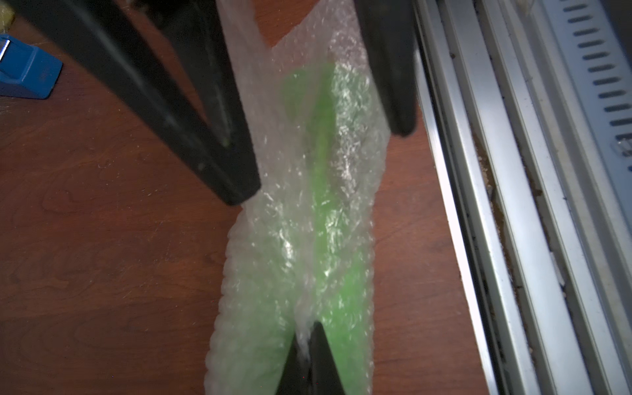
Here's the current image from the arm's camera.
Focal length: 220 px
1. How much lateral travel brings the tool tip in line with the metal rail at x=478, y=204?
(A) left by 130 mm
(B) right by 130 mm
B
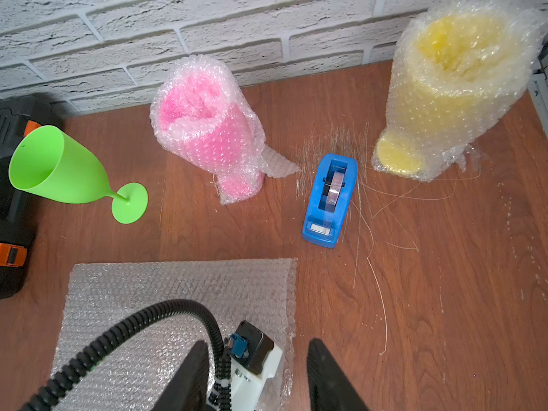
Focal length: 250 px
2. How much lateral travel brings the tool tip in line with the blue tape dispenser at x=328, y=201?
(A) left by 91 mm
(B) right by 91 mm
B
